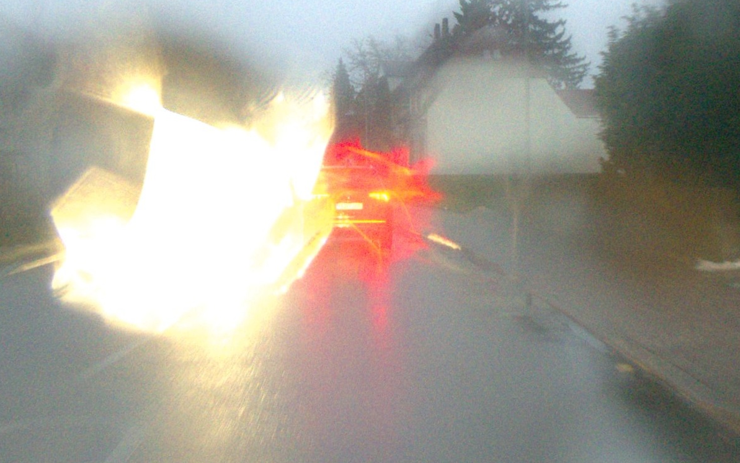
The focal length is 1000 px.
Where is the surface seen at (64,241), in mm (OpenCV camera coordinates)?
(-6737, 206, 22512)

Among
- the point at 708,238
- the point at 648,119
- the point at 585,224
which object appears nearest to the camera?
the point at 708,238

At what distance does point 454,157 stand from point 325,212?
142ft

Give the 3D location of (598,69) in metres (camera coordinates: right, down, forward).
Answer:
(4.51, -3.03, 19.49)

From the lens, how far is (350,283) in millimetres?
19233

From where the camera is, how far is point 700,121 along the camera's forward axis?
48.6 feet

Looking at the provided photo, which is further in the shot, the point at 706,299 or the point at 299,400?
the point at 706,299

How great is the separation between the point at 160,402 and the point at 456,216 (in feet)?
91.4

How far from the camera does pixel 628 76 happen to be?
16394 mm

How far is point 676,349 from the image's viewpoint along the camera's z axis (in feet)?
28.2

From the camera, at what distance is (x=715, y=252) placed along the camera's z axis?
47.2ft

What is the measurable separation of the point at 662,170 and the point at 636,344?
1029cm

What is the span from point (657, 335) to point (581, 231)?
12.0m

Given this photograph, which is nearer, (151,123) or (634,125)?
(634,125)

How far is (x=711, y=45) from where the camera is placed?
1461 cm

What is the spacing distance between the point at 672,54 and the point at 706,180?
6.67ft

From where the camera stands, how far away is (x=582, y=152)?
61.8m

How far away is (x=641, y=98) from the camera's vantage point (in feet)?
53.6

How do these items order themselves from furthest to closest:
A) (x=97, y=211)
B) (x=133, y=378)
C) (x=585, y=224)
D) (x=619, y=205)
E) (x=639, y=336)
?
(x=97, y=211)
(x=585, y=224)
(x=619, y=205)
(x=639, y=336)
(x=133, y=378)

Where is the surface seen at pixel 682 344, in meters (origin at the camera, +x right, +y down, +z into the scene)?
(2.72, 0.94, 8.69)

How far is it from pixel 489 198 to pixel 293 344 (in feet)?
83.6

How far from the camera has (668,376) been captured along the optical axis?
24.8ft

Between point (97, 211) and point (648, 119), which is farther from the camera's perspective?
point (97, 211)
